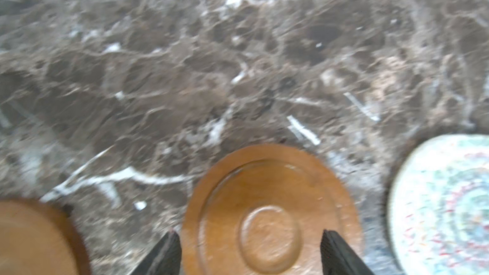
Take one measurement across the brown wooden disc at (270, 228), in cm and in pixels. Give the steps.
Physical span ≈ 10.9 cm
Edge pixels: (181, 228), (361, 228)
Apparent span = 361 - 181 = 180 px
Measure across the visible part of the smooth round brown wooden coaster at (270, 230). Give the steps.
Physical span ≈ 10.8 cm
Edge pixels: (182, 229), (360, 229)
Apparent span = 360 - 182 = 178 px
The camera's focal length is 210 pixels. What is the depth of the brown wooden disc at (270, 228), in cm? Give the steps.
Depth = focal length × physical span / apparent span = 210 × 10.9 / 180 = 12.7 cm
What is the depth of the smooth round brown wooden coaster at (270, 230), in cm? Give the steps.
Depth = focal length × physical span / apparent span = 210 × 10.8 / 178 = 12.7 cm
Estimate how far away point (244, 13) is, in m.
0.154
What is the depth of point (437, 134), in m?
0.141
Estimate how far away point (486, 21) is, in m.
0.148
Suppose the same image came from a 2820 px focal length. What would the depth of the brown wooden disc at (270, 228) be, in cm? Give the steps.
Depth = focal length × physical span / apparent span = 2820 × 10.9 / 180 = 170.8 cm
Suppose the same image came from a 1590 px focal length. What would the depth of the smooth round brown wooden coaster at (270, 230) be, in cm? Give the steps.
Depth = focal length × physical span / apparent span = 1590 × 10.8 / 178 = 96.5 cm
